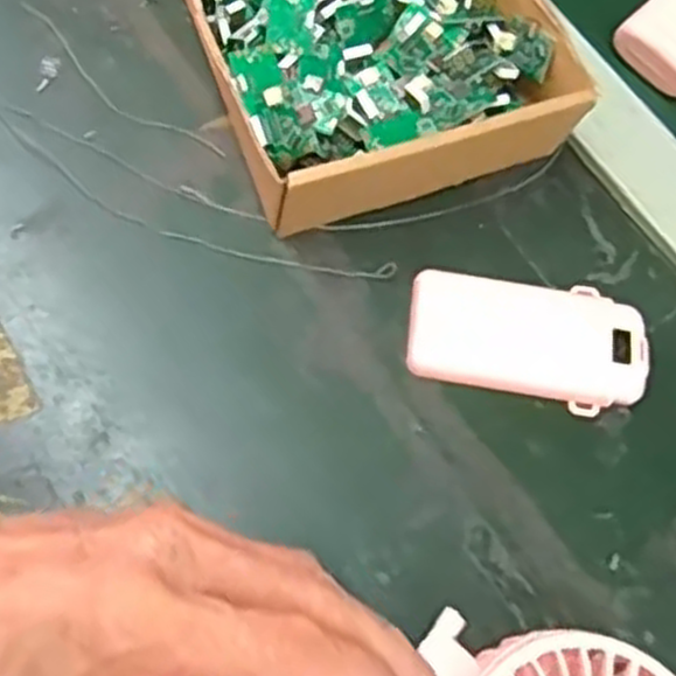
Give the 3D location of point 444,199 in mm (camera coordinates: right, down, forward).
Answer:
(47, -62, 399)

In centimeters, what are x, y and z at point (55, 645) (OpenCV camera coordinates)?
(-7.6, 8.1, 24.6)

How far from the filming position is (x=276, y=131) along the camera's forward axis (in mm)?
366

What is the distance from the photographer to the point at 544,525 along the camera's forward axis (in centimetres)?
37.2

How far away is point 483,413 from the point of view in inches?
14.92

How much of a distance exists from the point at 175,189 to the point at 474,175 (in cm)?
13.1

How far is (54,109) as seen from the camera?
1.250 ft

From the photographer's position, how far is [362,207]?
1.254 ft

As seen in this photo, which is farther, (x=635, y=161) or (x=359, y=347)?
(x=635, y=161)

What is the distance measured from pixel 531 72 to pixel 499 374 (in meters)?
0.13

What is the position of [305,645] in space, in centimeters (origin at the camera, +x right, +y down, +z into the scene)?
(-1.0, 8.1, 25.7)

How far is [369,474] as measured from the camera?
366 millimetres

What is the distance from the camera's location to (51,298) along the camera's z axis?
1.180ft

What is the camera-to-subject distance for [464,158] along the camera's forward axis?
36.7 centimetres

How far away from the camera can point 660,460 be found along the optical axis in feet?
1.25

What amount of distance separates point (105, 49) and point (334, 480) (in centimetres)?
21.6

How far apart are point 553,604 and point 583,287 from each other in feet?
0.41

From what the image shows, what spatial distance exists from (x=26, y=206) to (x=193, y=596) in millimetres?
196

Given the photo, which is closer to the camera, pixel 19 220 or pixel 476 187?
pixel 19 220

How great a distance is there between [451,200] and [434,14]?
0.276 ft
